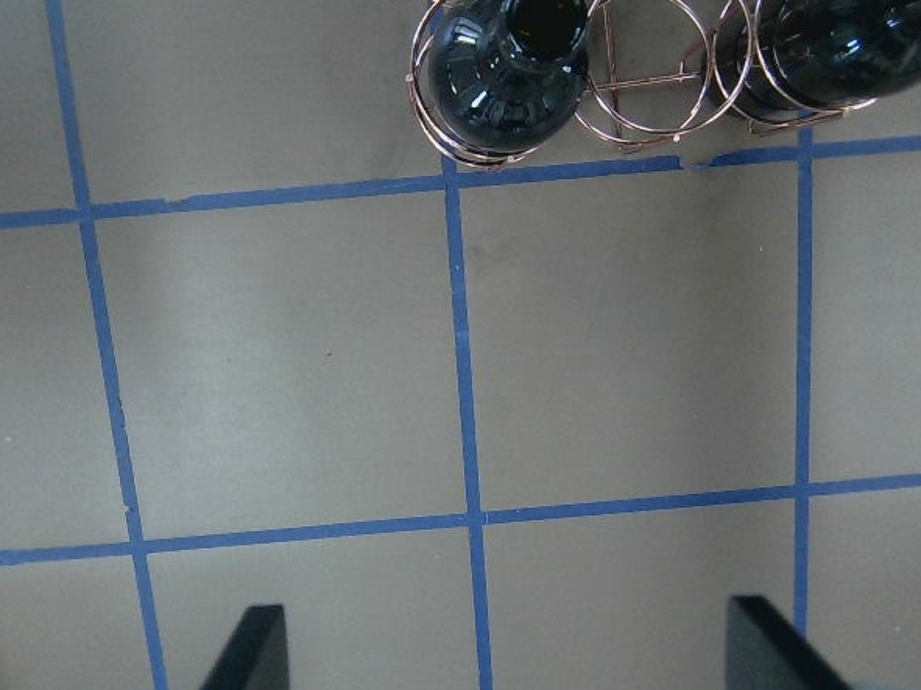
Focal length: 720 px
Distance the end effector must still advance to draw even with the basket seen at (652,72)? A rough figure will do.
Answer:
0.33 m ahead.
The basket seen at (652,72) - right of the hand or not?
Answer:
yes
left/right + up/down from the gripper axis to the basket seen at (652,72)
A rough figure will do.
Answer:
Go 0.12 m right and 0.21 m up.
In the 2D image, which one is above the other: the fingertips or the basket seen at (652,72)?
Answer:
In the 2D image, the basket seen at (652,72) is above the fingertips.
